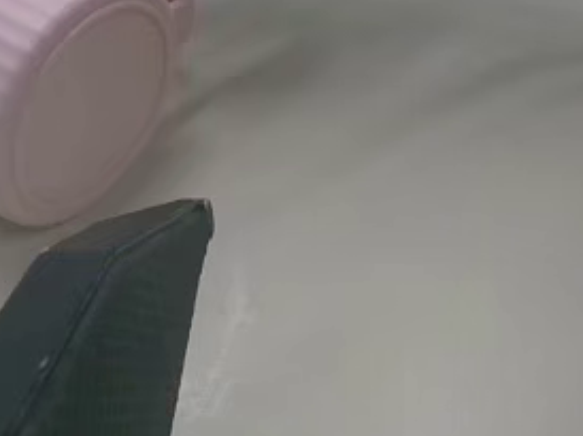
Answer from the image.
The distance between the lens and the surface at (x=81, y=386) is 7.0 cm.
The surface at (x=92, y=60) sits 22.4 cm from the camera.
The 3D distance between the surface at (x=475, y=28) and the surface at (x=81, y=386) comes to 28.3 cm.
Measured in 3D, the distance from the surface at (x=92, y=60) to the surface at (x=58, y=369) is 16.8 cm.
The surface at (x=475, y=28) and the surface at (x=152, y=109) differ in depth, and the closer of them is the surface at (x=152, y=109).
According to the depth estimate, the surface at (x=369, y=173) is 27.7 cm from the camera.
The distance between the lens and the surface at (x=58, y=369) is 6.8 cm.
